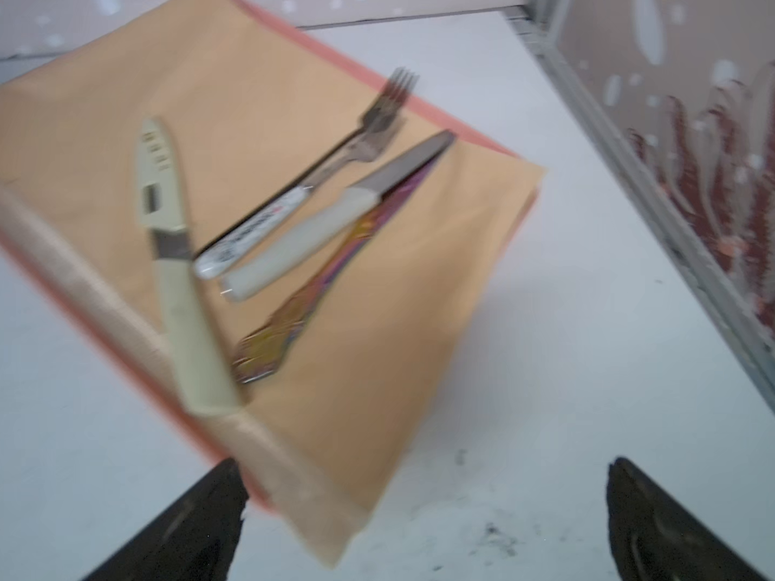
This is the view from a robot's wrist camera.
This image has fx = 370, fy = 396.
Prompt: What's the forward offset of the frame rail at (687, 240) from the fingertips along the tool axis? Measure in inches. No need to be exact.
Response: About 9 inches

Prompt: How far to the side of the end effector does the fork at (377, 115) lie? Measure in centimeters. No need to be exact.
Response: 4 centimeters to the left

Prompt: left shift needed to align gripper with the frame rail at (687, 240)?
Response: Nope

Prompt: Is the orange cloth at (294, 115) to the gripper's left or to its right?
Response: Left

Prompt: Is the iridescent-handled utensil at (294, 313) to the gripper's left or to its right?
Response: Left

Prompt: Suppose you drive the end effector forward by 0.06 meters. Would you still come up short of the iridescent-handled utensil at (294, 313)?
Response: Yep

